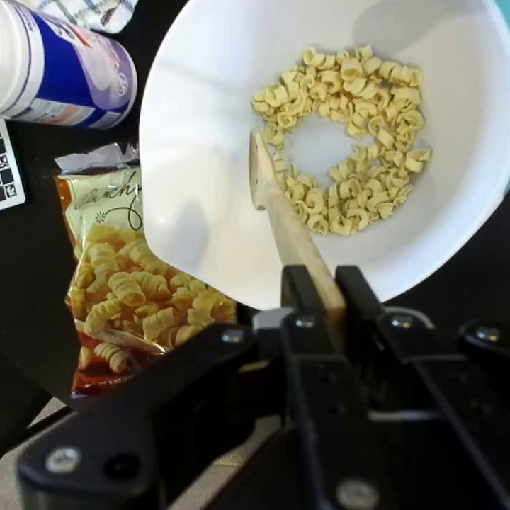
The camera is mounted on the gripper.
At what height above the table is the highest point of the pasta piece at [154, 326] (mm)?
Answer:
Roughly 47 mm.
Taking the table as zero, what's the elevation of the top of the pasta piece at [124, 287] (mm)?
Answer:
Roughly 72 mm.
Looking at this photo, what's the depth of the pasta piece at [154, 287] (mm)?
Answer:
Roughly 581 mm.
